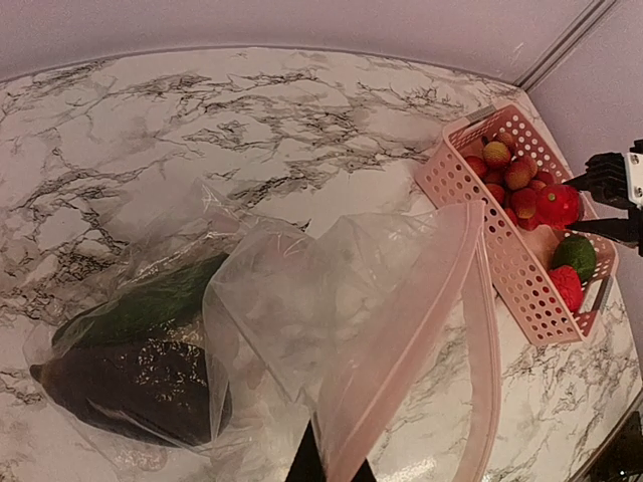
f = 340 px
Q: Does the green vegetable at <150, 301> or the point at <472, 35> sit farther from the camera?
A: The point at <472, 35> is deeper.
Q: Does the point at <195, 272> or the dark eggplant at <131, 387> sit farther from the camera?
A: The point at <195, 272> is deeper.
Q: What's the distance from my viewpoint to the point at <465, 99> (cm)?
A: The camera is 51.7 centimeters from the point at <465, 99>.
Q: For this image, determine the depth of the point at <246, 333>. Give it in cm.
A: Estimated at 27.5 centimeters.
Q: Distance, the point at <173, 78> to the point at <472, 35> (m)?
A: Looks like 0.511 meters.
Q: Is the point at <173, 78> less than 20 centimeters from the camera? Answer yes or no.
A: No
